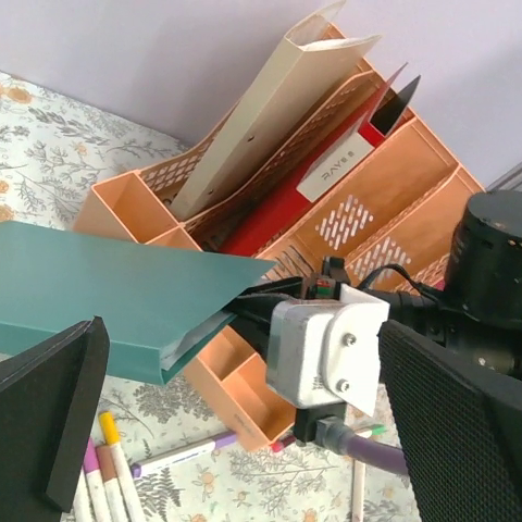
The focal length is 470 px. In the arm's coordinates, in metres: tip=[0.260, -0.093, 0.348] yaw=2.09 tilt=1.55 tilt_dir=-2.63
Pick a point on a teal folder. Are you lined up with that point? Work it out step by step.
Teal folder: pixel (165, 287)
Where the gripper would land if lowered straight down: (16, 509)
Offset right in the picture: about 0.027 m
Offset up in the picture: about 0.114 m
Picture right, in the arm's axes = (cos(yaw), sin(yaw)) = (cos(2.09), sin(2.09)) = (-0.496, 0.868)
Picture up, in the arm's axes = (-sin(yaw), cos(yaw)) = (-0.868, -0.496)
Move = offset right * picture right + offset up * picture up = 0.027 * (-0.496, 0.868) + 0.114 * (-0.868, -0.496) = (-0.112, -0.033) m
New position = tip + move = (0.260, -0.093) + (-0.112, -0.033) = (0.148, -0.126) m
Distance to move = sqrt((-0.112)^2 + (-0.033)^2) = 0.117 m
Lined up (within 0.02 m)? 0.117 >= 0.02, so no
